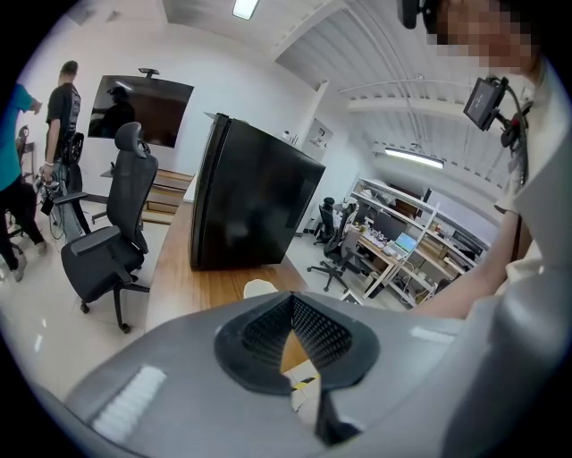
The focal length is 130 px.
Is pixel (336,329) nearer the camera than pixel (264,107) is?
Yes.
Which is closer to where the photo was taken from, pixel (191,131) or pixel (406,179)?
Pixel (191,131).
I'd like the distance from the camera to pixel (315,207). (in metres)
2.82m.
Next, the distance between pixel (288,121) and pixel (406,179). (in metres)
3.32m.
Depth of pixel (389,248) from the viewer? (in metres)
1.81m.
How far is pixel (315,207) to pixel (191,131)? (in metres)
2.50m.
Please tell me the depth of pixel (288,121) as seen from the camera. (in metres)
1.72m.
